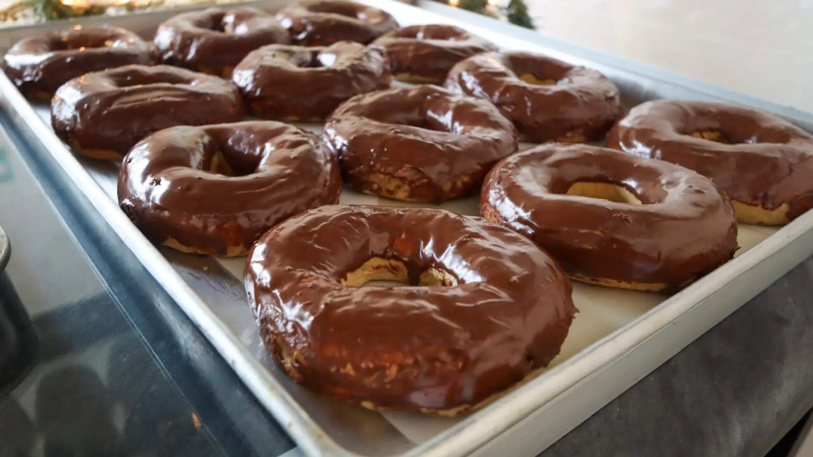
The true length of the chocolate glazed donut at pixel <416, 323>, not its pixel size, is 93 mm.
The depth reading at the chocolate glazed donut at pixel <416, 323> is 227 mm.
